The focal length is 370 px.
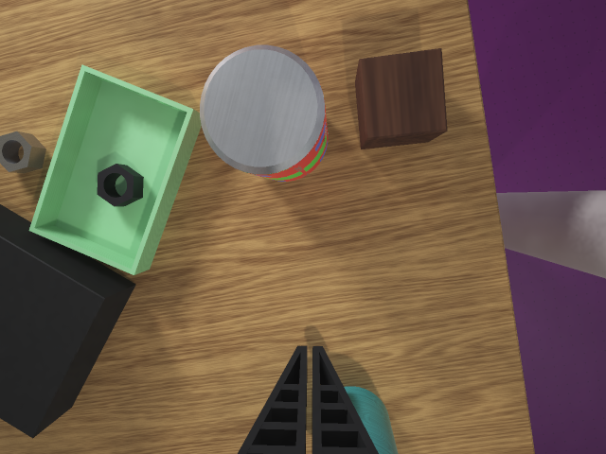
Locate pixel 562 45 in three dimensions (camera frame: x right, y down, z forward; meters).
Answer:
(0.684, -0.477, 0.978)

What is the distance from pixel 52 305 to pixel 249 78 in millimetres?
244

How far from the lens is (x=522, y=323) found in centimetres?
104.5

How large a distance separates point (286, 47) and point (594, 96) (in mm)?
1046

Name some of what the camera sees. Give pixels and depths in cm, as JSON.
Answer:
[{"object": "nut", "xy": [110, 185], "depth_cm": 32.8}, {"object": "tray", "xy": [103, 142], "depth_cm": 33.3}, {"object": "can", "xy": [265, 113], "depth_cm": 21.2}, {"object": "cube", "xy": [401, 98], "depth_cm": 25.7}]

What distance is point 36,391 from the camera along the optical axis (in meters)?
0.308

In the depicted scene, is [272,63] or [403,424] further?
[403,424]

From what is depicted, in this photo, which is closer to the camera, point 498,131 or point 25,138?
point 25,138

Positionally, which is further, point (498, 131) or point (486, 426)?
point (498, 131)

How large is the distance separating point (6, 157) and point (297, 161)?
0.285m

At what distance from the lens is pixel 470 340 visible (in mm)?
322

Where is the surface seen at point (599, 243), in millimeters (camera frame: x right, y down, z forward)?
(267, 15, 334)

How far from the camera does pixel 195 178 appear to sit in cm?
33.1

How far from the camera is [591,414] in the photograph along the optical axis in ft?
3.441

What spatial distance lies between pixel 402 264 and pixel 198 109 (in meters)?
0.224

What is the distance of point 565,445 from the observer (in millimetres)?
1062

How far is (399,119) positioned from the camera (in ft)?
0.847

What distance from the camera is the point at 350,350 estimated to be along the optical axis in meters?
0.332
